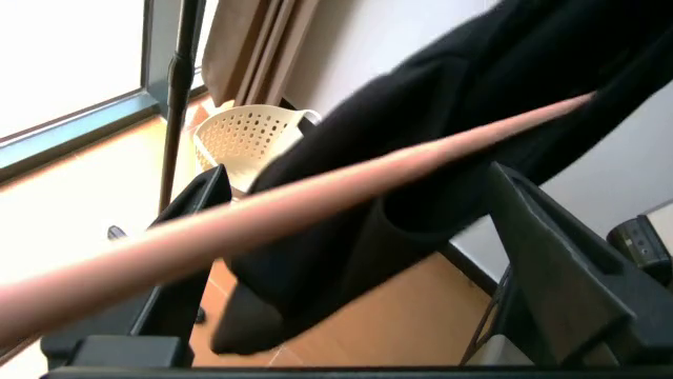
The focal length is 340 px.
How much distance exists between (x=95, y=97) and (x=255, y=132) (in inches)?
22.83

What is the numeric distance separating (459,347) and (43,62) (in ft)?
5.655

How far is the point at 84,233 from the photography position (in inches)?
40.65

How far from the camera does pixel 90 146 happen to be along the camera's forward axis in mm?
1192

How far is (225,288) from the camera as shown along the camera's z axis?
108.9 cm

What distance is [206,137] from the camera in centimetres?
109.9

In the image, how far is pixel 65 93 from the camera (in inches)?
43.60

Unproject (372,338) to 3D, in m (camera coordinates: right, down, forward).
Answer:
(0.146, 0.535, 1.226)

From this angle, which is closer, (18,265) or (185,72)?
(185,72)

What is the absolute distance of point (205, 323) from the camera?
39.16 inches

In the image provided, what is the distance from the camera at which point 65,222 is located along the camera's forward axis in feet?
3.371

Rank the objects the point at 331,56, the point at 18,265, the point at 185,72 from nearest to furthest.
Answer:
the point at 185,72, the point at 18,265, the point at 331,56

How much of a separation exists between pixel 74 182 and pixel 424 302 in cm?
135.8

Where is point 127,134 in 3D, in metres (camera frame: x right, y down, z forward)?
(-0.775, -0.214, 1.280)

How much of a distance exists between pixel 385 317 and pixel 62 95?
1.365m

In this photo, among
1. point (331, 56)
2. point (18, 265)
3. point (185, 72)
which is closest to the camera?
point (185, 72)

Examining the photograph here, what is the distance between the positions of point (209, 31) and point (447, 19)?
825 millimetres

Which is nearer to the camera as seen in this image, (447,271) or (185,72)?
(185,72)

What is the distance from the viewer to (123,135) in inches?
50.05

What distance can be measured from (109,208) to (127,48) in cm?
55.7

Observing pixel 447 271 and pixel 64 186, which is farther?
pixel 447 271

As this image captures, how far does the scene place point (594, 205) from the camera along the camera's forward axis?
113.9cm

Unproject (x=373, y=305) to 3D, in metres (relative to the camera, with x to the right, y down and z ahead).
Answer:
(0.159, 0.442, 1.305)
